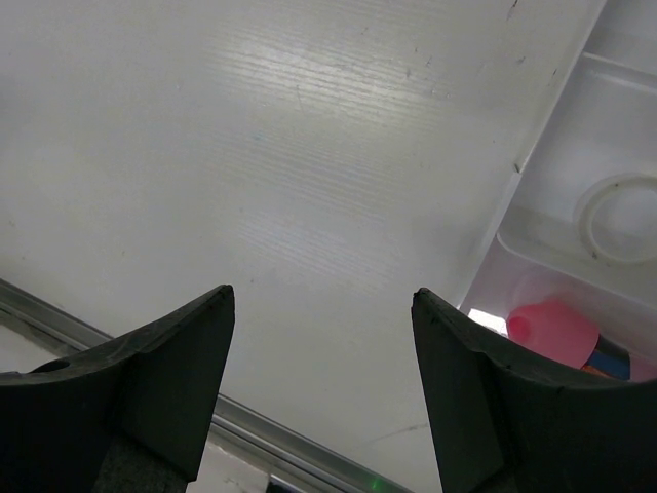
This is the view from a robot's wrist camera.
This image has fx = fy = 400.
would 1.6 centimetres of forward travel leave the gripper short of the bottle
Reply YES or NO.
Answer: YES
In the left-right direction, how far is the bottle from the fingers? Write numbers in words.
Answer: Thirteen centimetres to the right
